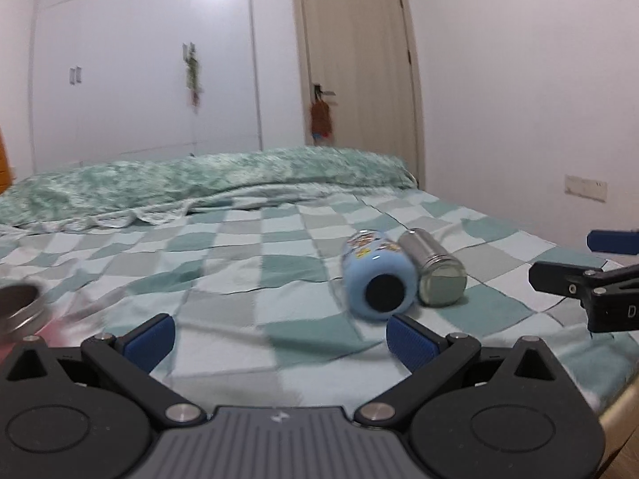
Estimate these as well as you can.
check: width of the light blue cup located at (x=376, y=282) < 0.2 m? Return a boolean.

True

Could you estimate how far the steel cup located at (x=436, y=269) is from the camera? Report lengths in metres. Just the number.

0.350

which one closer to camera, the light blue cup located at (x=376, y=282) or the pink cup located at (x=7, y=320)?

pink cup

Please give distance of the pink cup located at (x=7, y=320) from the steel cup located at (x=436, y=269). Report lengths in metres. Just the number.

0.406

